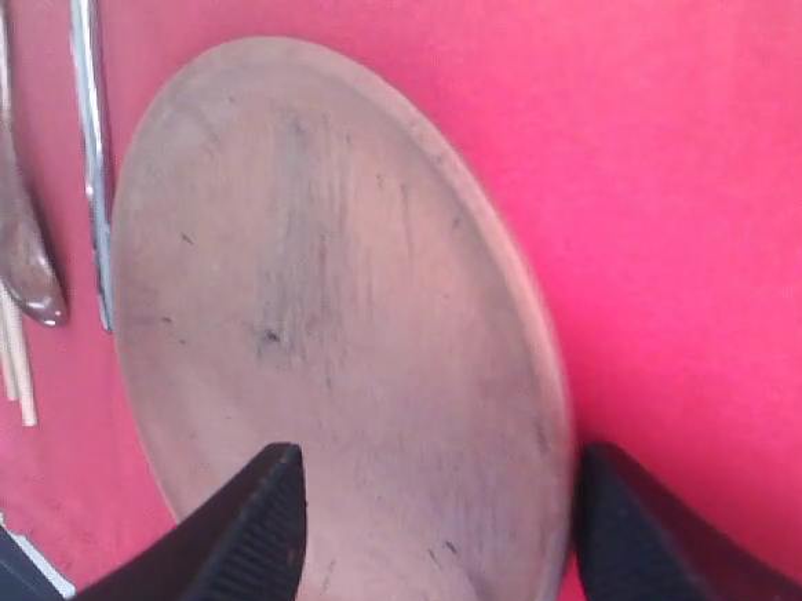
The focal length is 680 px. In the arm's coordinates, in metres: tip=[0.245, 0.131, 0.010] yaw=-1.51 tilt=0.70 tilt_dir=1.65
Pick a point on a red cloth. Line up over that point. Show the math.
Red cloth: pixel (675, 152)
Where the gripper would land: (472, 475)
Offset right in the picture ≈ 0.024 m
Offset up in the picture ≈ 0.061 m
Picture right, in the arm's axes = (cos(yaw), sin(yaw)) = (cos(-1.51), sin(-1.51)) = (0.061, -0.998)
Picture up, in the arm's axes = (-sin(yaw), cos(yaw)) = (0.998, 0.061)
Move = offset right · picture right + offset up · picture up = 0.024 · (0.061, -0.998) + 0.061 · (0.998, 0.061) = (0.062, -0.020) m
New position = tip + move = (0.245, 0.131) + (0.062, -0.020) = (0.307, 0.111) m
Length of the move = √(0.062² + (-0.020)²) = 0.065 m
Lined up to begin with (within 0.02 m)? 0.065 ≥ 0.02, so no
